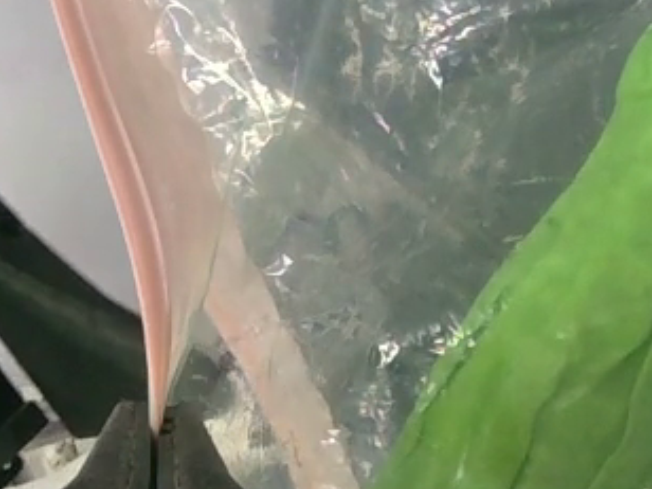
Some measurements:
- The spot at pixel column 523, row 34 — depth? A rough figure will do.
- 43 cm or so.
- How much distance separates the camera from the spot at pixel column 17, row 301? A rough figure will do.
- The depth is 22 cm.
- Compare the spot at pixel column 263, row 20 with the spot at pixel column 81, row 153: which one is closer to the camera?
- the spot at pixel column 263, row 20
- Please tell me the depth of the spot at pixel column 58, row 212 as seen from the camera. A rough figure will do.
- About 76 cm.
- Estimate the camera's range to the spot at pixel column 354, row 176. A rough figure will do.
- Depth: 43 cm.
- what depth is the spot at pixel column 585, row 15 at
A rough figure will do.
- I'd estimate 42 cm.
